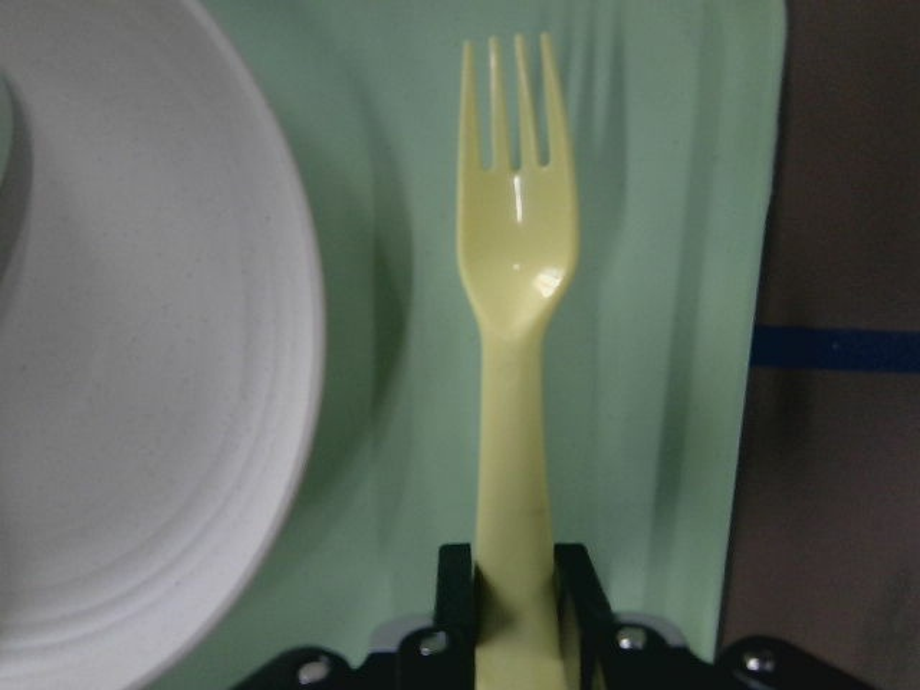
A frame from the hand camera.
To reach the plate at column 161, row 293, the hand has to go left.
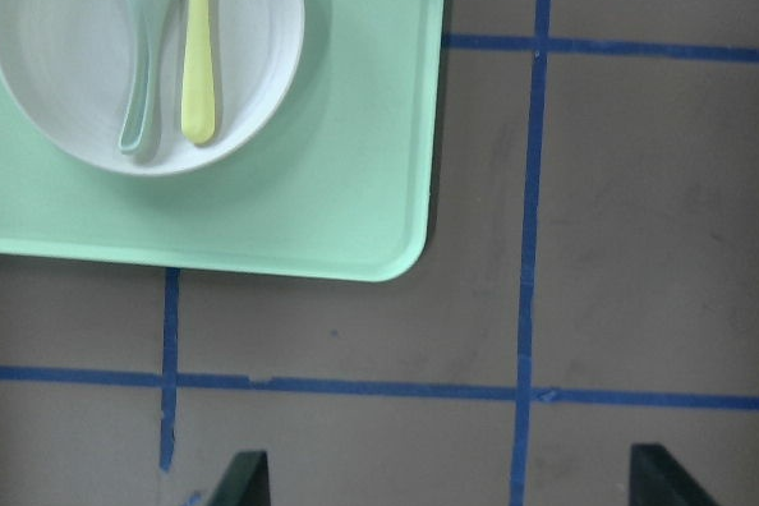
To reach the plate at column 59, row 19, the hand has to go left.
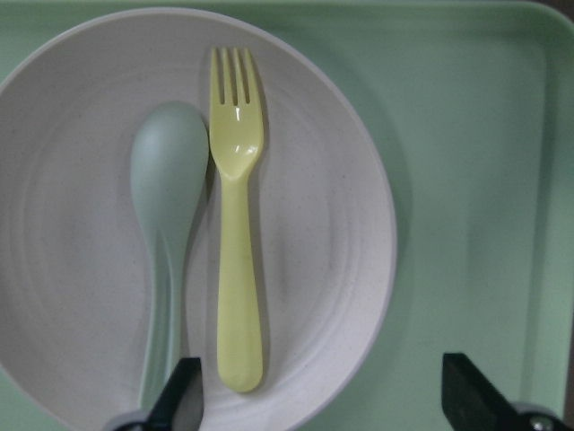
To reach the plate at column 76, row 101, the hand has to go left.
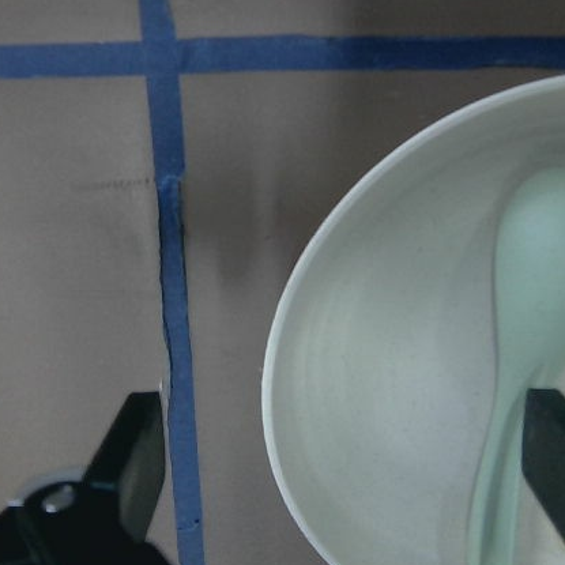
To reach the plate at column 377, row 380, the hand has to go right.
